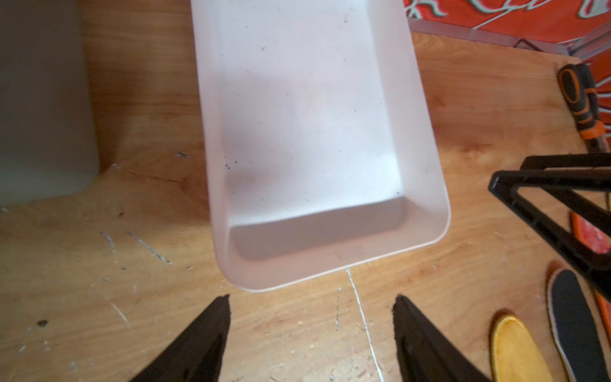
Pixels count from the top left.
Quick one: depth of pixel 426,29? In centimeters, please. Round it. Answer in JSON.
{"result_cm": 29}
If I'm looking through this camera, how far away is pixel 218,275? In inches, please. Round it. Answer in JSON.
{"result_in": 6}
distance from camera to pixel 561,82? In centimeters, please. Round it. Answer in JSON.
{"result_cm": 37}
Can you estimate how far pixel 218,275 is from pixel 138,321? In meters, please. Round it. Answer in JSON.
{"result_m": 0.05}
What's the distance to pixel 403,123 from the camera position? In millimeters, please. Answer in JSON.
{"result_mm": 220}
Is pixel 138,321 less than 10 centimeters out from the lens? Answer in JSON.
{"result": false}
